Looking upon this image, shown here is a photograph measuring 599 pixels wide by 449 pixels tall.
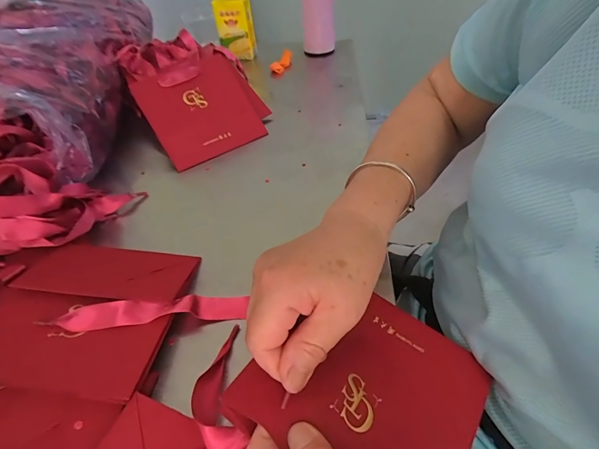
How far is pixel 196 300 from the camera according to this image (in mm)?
283

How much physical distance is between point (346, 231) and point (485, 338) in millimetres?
122

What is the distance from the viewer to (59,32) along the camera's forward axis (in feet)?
1.590

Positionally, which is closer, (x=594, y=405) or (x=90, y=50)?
(x=594, y=405)

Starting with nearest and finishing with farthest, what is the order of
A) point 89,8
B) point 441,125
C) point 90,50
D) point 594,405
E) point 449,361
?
point 594,405, point 449,361, point 441,125, point 90,50, point 89,8

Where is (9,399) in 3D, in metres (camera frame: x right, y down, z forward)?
(-0.193, 0.116, 0.223)

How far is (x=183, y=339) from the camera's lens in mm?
277

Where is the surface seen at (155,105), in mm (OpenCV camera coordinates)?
(-194, -161, 452)

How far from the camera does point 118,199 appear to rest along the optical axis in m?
0.387

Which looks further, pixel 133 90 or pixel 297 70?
pixel 297 70

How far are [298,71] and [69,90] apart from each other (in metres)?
0.387

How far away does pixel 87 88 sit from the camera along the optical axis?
0.474 meters

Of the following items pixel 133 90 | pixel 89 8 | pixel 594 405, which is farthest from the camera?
pixel 89 8

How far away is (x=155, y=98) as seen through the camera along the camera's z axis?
45.4 cm

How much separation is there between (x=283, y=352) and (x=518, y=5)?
26.8cm

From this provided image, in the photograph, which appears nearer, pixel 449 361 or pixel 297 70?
pixel 449 361

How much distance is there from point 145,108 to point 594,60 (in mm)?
454

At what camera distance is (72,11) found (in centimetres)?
54.6

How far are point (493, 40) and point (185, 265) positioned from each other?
0.312 m

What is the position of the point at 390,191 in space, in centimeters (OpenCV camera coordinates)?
(6.7, -2.4, 24.7)

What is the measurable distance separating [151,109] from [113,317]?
0.298 metres

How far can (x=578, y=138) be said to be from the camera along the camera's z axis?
0.165m

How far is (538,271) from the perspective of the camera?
0.182 meters
